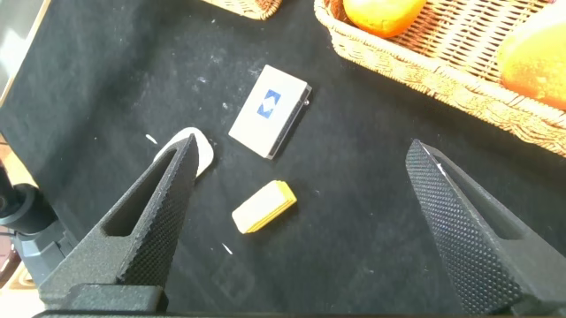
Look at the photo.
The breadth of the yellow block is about 3.5 centimetres.
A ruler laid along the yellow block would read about 7.2 centimetres.
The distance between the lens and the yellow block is 30.9 centimetres.
